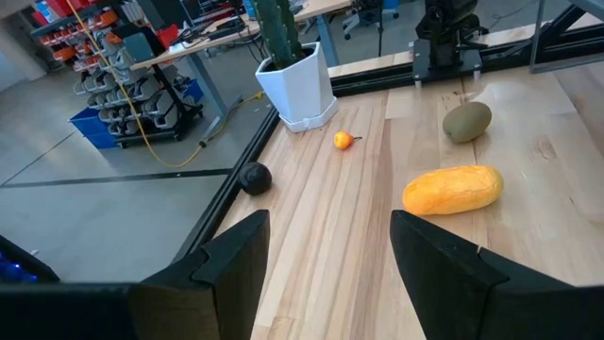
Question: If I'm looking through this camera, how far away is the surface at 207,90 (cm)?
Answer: 284.4

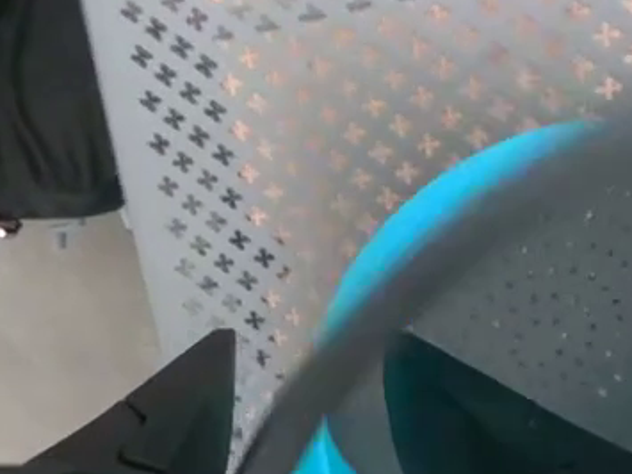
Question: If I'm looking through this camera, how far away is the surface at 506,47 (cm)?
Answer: 18.5

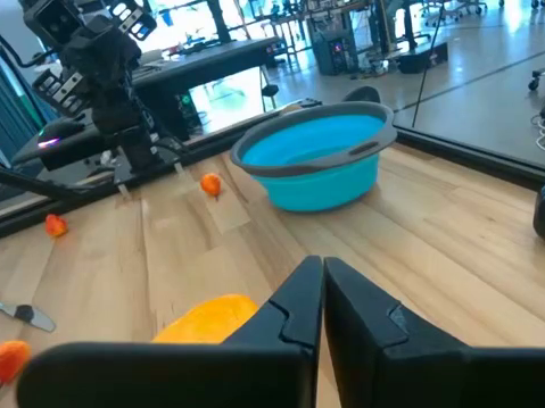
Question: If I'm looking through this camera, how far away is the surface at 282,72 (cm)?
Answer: 540.1

